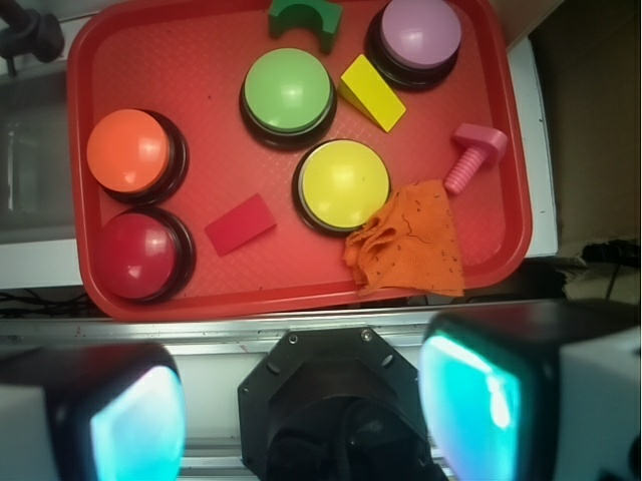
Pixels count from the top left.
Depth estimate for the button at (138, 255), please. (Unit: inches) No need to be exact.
approximately 10 inches
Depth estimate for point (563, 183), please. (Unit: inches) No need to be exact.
approximately 12 inches
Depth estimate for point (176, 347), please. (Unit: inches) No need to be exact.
approximately 11 inches
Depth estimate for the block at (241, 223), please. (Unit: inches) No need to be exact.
approximately 12 inches
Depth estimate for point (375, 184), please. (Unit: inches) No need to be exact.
approximately 11 inches
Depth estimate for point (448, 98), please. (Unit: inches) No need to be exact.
approximately 12 inches
